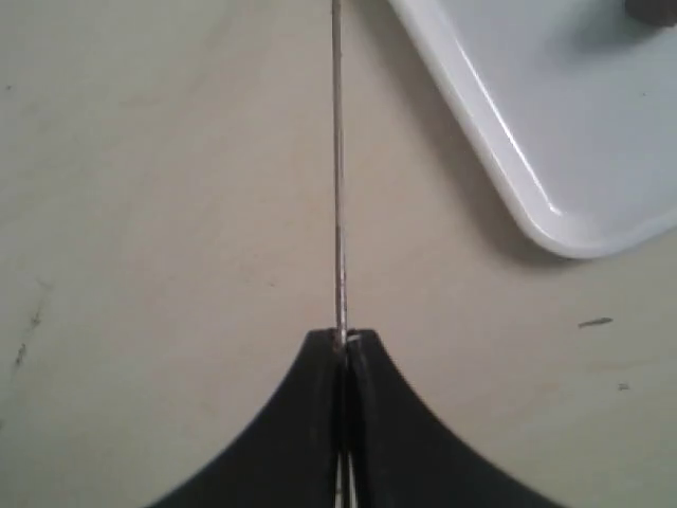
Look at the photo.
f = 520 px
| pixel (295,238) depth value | 255 mm. |
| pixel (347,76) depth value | 240 mm. |
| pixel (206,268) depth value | 266 mm. |
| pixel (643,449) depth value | 234 mm. |
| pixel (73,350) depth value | 289 mm. |
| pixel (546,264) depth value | 232 mm. |
